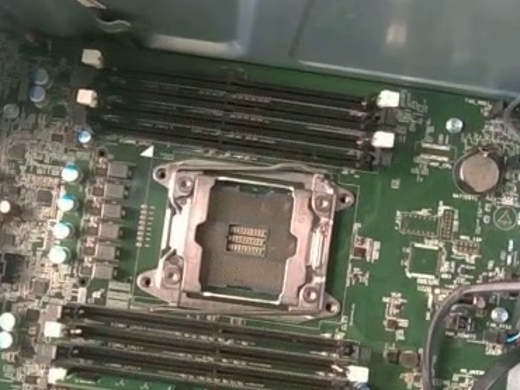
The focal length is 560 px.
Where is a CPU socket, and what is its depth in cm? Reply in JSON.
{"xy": [246, 241], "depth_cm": 28.2}
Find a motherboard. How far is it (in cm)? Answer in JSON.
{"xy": [412, 256], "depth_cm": 28.5}
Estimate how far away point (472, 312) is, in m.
0.283
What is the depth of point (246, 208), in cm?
28.3
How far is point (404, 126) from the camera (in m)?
0.288
